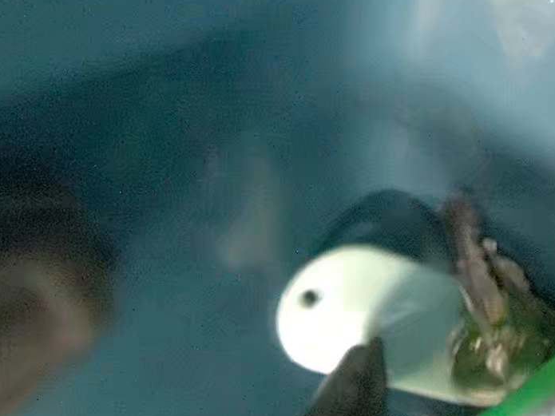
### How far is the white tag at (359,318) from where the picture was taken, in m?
The camera is 0.103m from the white tag at (359,318).

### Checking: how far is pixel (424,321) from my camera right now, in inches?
The camera is 3.9in from pixel (424,321).

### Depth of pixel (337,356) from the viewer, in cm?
10.6cm, roughly.

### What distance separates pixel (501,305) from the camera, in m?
Depth: 0.096m.

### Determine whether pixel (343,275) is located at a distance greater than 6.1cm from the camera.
Yes.

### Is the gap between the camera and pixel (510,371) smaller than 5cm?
No.

